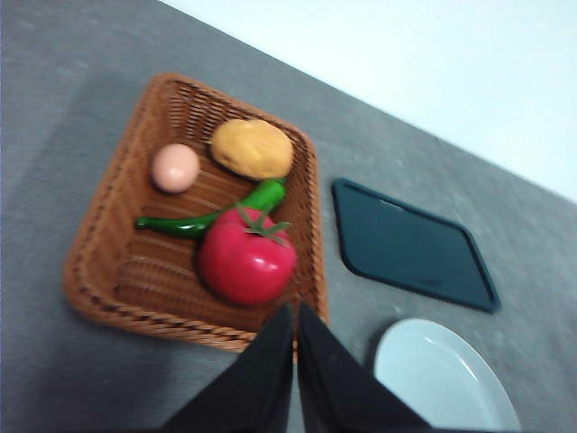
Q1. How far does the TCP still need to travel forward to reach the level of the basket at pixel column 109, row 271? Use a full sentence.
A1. The gripper's remaining advance to be level with the basket at pixel column 109, row 271 is 16.8cm.

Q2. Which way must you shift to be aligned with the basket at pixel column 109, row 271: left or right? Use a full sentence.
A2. Relative to the end effector, the basket at pixel column 109, row 271 falls on the left.

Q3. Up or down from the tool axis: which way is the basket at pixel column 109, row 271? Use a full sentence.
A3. To aim directly at the basket at pixel column 109, row 271, the end effector must shift, in its own frame, down.

